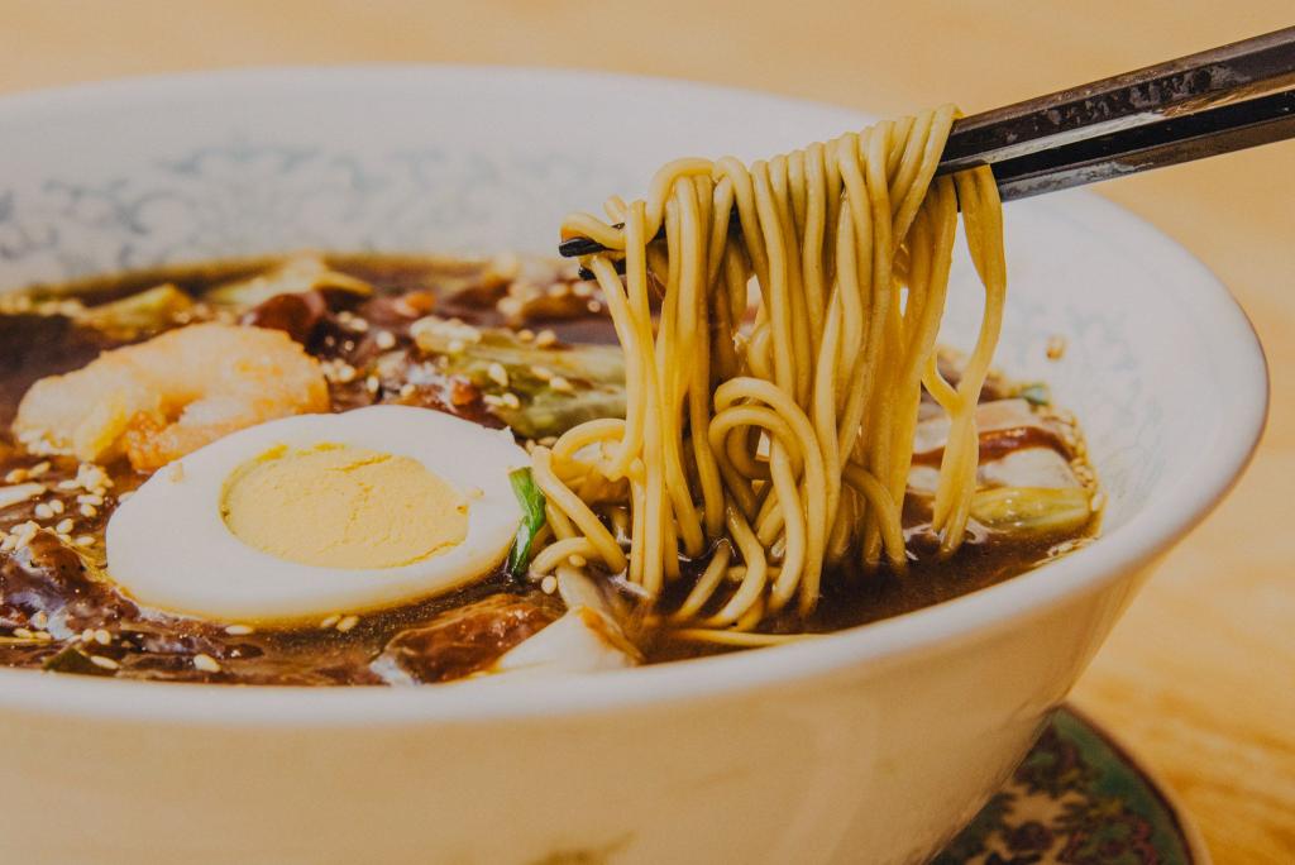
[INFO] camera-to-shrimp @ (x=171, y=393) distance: 32.9 cm
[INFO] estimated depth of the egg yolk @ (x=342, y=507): 28.8 cm
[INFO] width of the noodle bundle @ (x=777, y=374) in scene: 5.9 cm
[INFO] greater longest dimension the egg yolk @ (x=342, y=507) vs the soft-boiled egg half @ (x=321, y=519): the soft-boiled egg half
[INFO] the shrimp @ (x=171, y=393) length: 4.7 cm
